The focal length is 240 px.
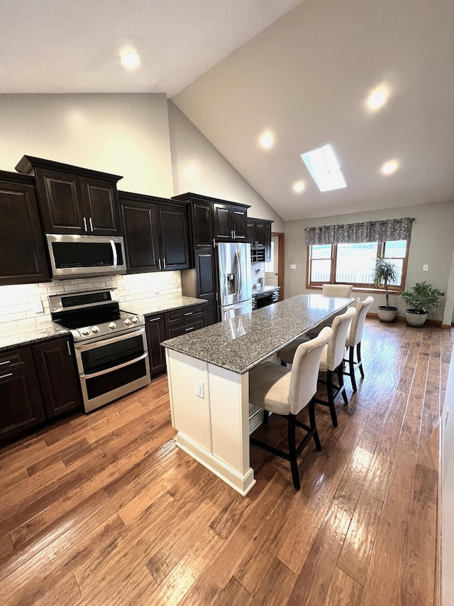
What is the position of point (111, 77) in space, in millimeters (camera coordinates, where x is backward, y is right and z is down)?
(-2623, -1241, -2421)

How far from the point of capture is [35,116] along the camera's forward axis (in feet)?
8.08

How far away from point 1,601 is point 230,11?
14.0 ft

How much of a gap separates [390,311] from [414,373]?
8.78 feet

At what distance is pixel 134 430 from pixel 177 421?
54cm

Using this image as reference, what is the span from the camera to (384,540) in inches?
52.1

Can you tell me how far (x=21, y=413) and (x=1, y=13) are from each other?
2.78 metres

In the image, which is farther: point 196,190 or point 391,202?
point 391,202

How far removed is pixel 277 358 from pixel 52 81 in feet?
11.3

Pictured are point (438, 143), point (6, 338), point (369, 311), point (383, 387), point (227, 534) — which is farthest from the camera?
point (369, 311)

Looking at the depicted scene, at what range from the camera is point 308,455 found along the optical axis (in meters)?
1.91

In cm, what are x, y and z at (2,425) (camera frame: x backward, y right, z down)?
(-203, -187, 102)

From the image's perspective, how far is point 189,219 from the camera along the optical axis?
362 cm

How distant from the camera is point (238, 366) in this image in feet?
4.53

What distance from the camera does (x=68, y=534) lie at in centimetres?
141

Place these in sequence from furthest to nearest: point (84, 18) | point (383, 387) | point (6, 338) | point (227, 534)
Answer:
point (383, 387)
point (6, 338)
point (84, 18)
point (227, 534)

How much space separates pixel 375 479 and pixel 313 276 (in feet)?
18.6

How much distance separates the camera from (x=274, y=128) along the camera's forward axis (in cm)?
397

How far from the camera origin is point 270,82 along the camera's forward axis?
3270 millimetres

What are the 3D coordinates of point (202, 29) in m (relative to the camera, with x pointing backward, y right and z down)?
(-2.28, -0.23, -2.56)

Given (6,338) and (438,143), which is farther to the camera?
(438,143)

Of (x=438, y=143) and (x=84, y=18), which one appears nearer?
(x=84, y=18)

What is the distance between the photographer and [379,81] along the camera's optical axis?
297 centimetres
